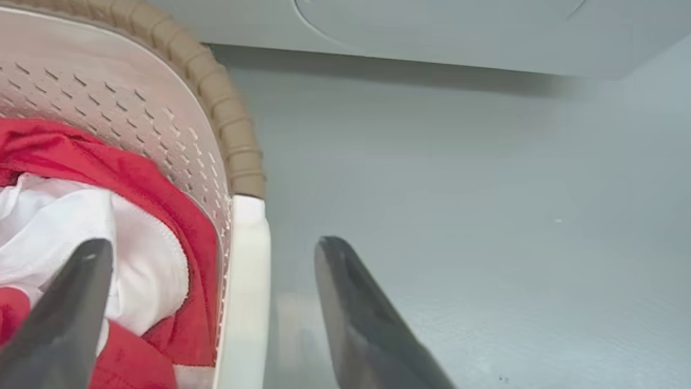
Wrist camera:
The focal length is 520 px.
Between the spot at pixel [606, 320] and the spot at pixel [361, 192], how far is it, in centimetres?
Straight line: 13.1cm.
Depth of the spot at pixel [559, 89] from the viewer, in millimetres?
The camera is 304mm from the spot at pixel [559, 89].
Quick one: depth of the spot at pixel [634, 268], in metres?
Maybe 0.278m.
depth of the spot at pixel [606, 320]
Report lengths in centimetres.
The spot at pixel [606, 320] sits about 27.1cm away.
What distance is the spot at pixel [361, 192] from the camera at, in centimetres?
Around 28.8cm.
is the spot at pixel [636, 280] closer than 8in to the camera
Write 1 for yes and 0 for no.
0
